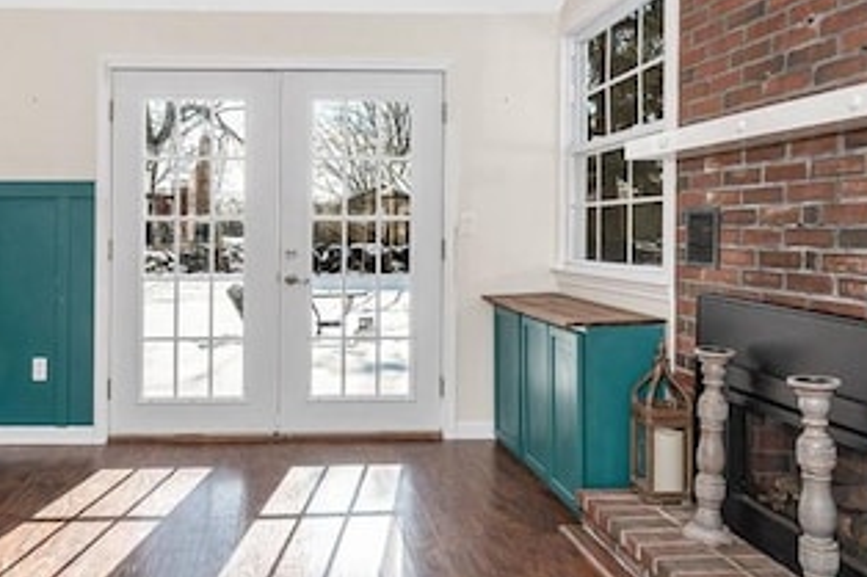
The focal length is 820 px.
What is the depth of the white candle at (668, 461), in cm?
305.9
